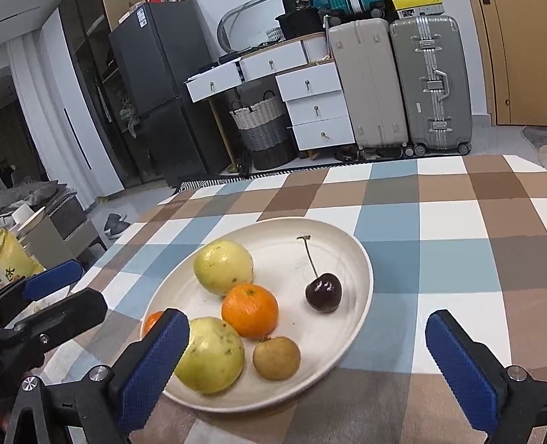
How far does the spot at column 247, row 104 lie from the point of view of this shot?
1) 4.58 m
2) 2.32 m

2) 2.32 m

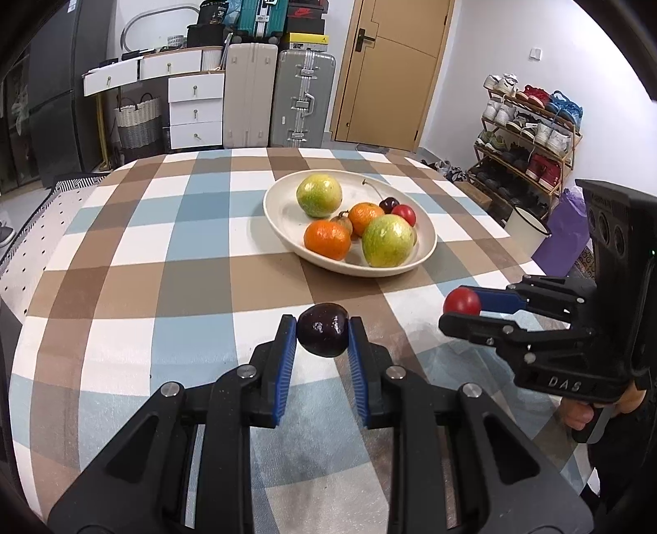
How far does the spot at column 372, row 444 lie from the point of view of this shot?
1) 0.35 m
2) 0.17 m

2) 0.17 m

